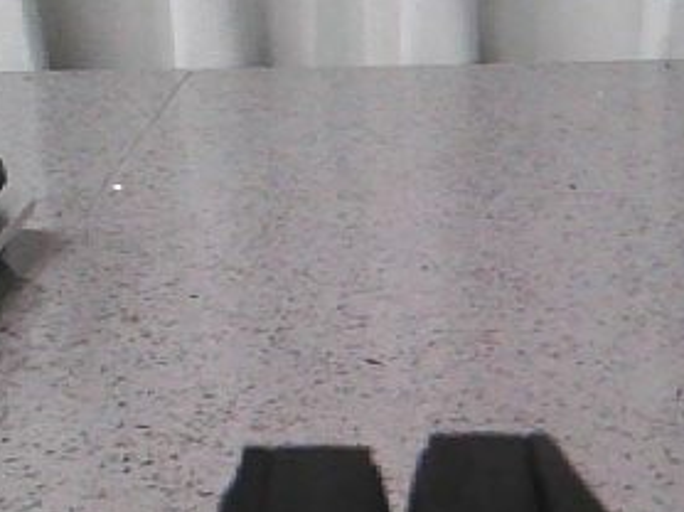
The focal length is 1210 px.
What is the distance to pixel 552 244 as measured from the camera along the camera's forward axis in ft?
1.504

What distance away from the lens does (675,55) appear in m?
0.712

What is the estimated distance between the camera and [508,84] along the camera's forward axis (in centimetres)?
66.8

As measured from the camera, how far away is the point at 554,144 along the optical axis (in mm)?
570

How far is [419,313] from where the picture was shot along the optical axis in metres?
0.408

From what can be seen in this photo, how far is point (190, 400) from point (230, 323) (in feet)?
0.163

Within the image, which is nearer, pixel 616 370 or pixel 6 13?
pixel 616 370

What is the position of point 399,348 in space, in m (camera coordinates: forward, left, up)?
(0.386, -0.018, -0.029)

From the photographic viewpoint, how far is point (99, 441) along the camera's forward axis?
1.123 ft

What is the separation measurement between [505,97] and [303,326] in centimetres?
28.1

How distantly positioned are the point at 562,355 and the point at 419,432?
0.205ft

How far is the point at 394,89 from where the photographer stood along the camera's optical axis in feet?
2.183

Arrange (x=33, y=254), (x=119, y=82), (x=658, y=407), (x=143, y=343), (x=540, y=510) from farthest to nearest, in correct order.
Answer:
(x=119, y=82) > (x=33, y=254) > (x=143, y=343) > (x=658, y=407) > (x=540, y=510)

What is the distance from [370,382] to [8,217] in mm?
157

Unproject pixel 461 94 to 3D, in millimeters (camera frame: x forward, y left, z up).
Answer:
(651, -65, 87)

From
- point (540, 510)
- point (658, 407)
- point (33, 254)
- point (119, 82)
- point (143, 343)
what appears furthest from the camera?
point (119, 82)

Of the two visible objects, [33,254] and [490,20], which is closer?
[33,254]

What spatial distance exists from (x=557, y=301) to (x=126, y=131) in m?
0.279

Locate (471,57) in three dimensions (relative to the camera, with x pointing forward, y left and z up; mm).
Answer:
(726, -78, 120)

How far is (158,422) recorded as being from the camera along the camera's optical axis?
351 mm

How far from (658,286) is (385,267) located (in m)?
0.098

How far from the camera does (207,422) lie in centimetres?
35.0

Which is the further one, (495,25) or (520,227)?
(495,25)
